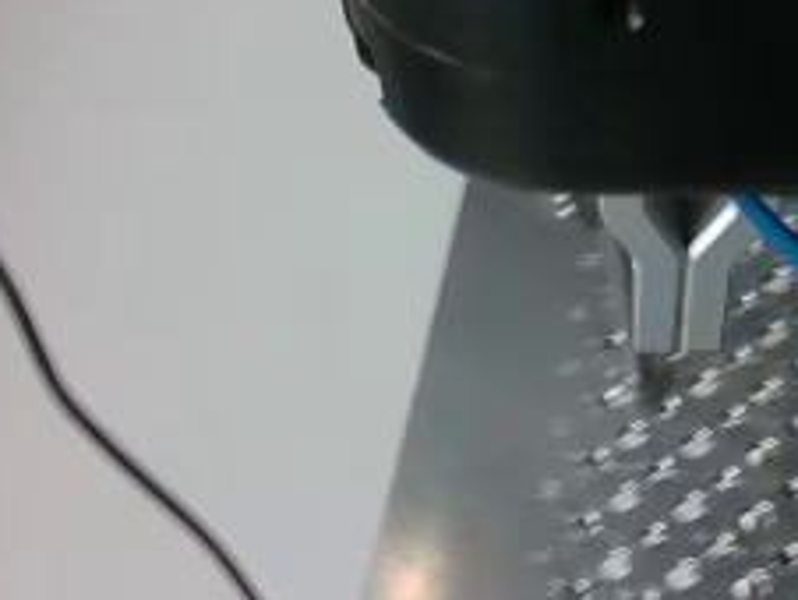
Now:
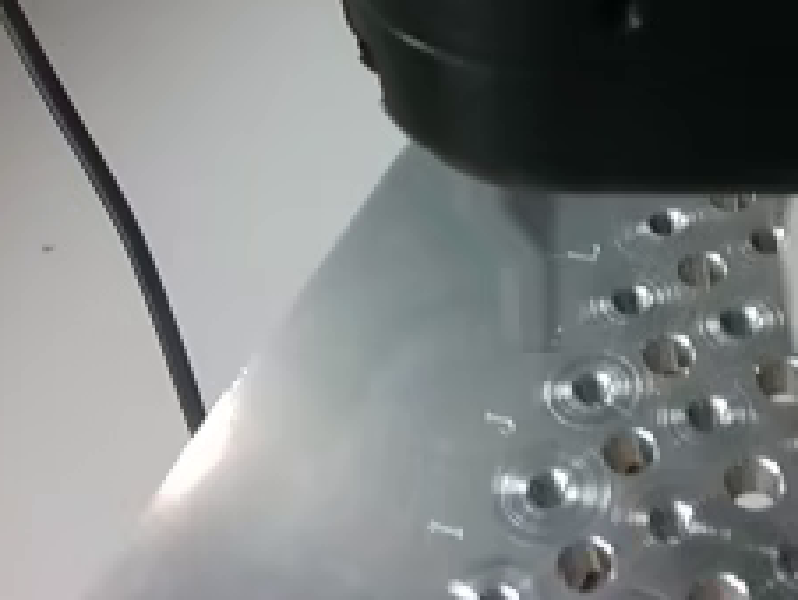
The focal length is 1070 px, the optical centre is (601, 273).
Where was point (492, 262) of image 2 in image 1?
[478, 569]
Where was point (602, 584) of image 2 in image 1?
out of view
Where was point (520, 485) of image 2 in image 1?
out of view
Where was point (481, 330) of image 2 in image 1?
out of view
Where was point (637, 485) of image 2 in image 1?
out of view
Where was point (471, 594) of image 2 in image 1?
out of view
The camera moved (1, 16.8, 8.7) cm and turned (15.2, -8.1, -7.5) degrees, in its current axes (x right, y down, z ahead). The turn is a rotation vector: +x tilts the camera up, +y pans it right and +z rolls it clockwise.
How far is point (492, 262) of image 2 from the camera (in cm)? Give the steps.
In image 1: (478, 569)
Lens distortion: small
Without the rotation = (478, 569) rotated by (-15.2, 8.1, 7.5) degrees = (563, 891)
Shift in y = 891 - 262 = 629 px
Pixels from centre = 891 - 273 = 618 px
Depth = (focal length × move down - pixels from centre × move ahead) / shift = (1070 × 16.8 - 618 × 8.7) / 629 = (17976 - 5376.6) / 629 = 12599.4 / 629 = 20.0 cm
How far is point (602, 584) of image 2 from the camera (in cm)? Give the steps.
In image 1: out of view, so can't triangulate
Depth ≈ 15.8 cm
